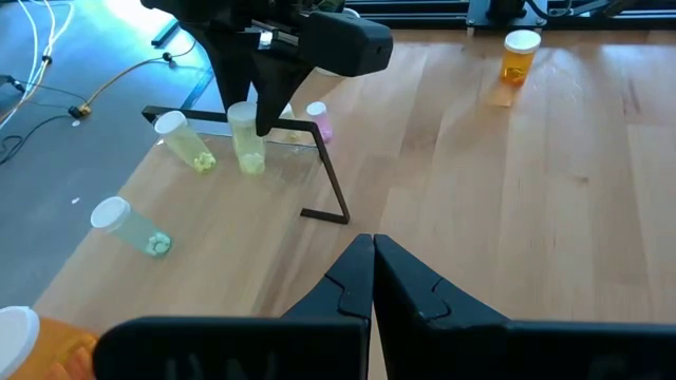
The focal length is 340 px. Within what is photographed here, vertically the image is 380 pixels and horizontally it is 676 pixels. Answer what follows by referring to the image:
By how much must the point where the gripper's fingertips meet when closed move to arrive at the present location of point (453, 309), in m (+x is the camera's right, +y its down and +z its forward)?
(0.010, 0.002, -0.049)

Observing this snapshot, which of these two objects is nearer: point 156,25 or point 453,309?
point 453,309

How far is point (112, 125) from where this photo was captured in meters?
2.112

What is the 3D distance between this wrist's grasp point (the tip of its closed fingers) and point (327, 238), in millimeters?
333

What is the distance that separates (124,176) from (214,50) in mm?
1916

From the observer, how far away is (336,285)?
0.070 metres

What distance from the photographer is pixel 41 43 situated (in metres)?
2.889

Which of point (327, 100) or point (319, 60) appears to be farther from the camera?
point (327, 100)

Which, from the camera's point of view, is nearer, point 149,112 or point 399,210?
point 149,112

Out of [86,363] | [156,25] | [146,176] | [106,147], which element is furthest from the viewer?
[156,25]

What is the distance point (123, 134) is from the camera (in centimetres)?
203.6

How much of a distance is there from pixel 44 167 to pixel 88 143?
0.273m

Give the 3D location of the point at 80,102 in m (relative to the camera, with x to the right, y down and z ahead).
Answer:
(-1.804, -0.624, 2.340)

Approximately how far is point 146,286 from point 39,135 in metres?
2.682

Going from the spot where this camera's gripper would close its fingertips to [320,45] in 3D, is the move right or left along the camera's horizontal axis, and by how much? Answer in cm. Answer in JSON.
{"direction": "left", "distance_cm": 2.2}

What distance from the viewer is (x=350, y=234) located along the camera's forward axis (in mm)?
435

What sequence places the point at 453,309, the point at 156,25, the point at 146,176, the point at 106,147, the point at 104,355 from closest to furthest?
1. the point at 104,355
2. the point at 453,309
3. the point at 146,176
4. the point at 106,147
5. the point at 156,25

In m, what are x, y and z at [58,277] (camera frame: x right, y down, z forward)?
(-0.251, 0.075, 0.300)

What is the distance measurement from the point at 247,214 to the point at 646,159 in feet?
1.553

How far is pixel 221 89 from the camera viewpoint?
0.271m

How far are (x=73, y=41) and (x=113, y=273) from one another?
3.557 metres

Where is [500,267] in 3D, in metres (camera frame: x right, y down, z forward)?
(0.176, 0.083, 0.376)

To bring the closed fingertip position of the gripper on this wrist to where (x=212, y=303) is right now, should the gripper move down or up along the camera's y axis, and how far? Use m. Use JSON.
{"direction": "down", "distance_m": 0.066}

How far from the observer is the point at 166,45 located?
2.511 metres

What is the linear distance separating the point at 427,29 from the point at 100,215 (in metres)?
0.615

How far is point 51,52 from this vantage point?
2807 millimetres

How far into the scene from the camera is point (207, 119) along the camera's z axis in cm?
33.4
